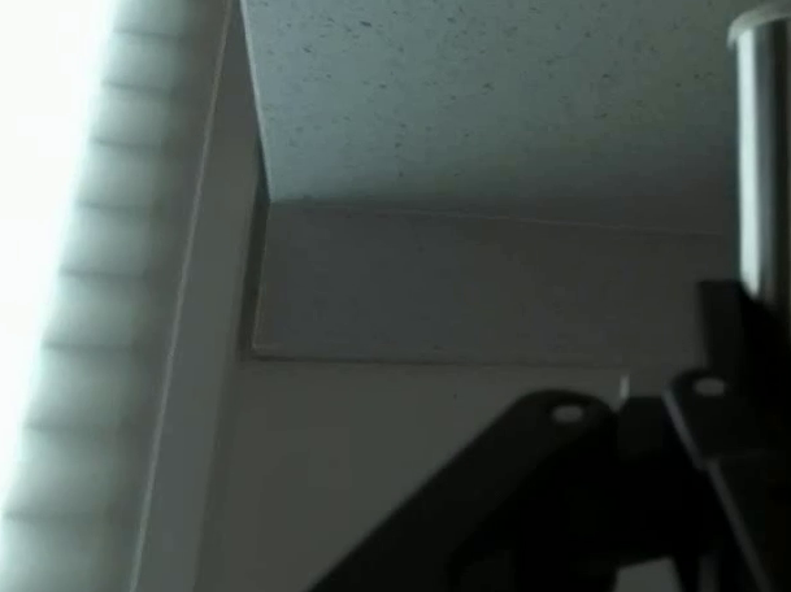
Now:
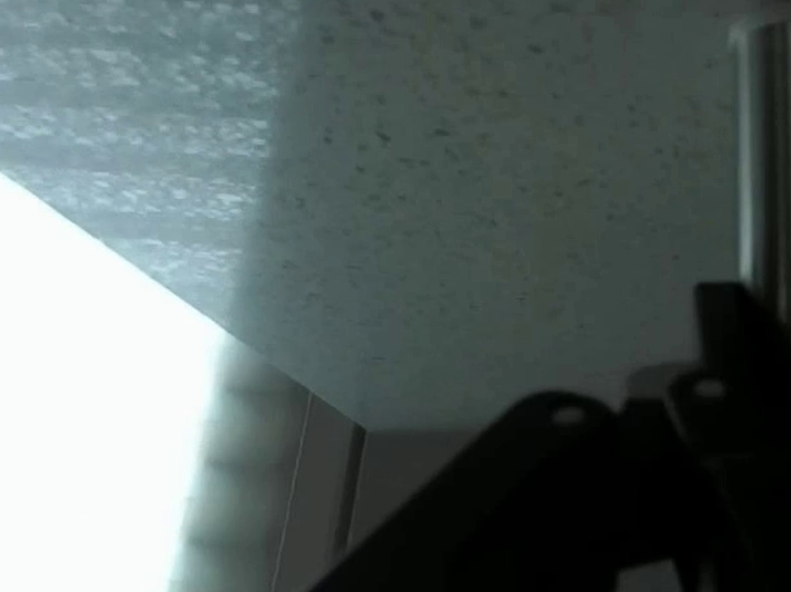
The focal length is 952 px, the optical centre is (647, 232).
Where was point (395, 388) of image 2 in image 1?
[351, 98]
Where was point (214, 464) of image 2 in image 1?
[74, 273]
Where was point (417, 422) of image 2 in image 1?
[337, 180]
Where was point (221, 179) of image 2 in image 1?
out of view
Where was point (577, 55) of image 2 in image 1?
out of view
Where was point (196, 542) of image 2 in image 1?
[55, 347]
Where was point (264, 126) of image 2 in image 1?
out of view
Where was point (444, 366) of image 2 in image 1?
[425, 43]
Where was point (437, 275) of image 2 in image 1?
out of view
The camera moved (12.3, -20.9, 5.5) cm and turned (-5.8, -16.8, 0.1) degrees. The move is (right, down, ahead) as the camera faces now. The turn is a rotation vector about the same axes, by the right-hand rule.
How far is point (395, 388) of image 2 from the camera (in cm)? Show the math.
Same point in image 1: (351, 98)
Lens distortion: small
Without the rotation = (351, 98) rotated by (5.8, 16.8, -0.1) degrees = (636, 6)
Parallax in y = 6 - 388 = -382 px
Pixels from centre = 6 - 232 = -226 px
Depth = (focal length * move down - pixels from centre * move ahead) / parallax = (952 * (-20.9) - (-226) * 5.5) / (-382) = (-19896.8 - (-1243)) / (-382) = -18653.8 / (-382) = 48.8 cm
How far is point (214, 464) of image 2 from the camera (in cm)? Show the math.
Same point in image 1: (74, 273)
Lens distortion: small
Without the rotation = (74, 273) rotated by (5.8, 16.8, -0.1) degrees = (405, 177)
Parallax in y = 177 - 464 = -287 px
Pixels from centre = 177 - 232 = -55 px
Depth = (focal length * move down - pixels from centre * move ahead) / parallax = (952 * (-20.9) - (-55) * 5.5) / (-287) = (-19896.8 - (-302.5)) / (-287) = -19594.3 / (-287) = 68.3 cm
